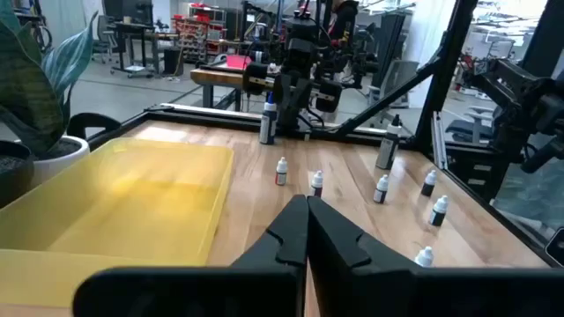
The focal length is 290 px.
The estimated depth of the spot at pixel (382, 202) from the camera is 47.4 centimetres.
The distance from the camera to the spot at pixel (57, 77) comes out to 44.4 centimetres.
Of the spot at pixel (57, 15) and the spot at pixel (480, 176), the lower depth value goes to the spot at pixel (480, 176).
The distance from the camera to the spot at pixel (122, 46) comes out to 407.3 centimetres.
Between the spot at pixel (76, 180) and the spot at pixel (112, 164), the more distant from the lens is the spot at pixel (112, 164).
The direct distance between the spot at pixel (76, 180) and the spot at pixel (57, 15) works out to 454.6 centimetres.
